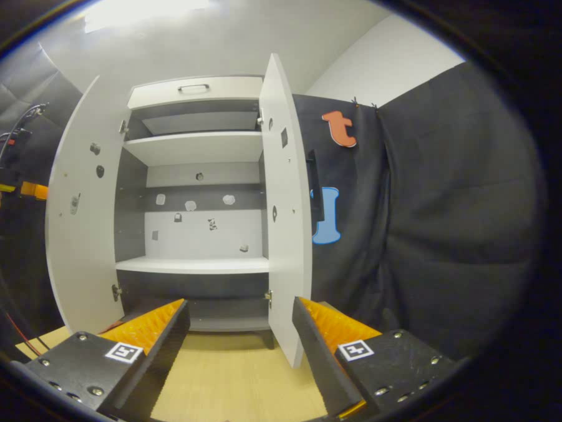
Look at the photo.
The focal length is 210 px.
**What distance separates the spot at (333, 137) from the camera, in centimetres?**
109.2cm

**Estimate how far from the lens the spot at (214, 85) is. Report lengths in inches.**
22.9in

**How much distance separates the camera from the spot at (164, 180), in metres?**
0.801m

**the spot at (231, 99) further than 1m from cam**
no

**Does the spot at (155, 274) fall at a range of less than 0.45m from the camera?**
no

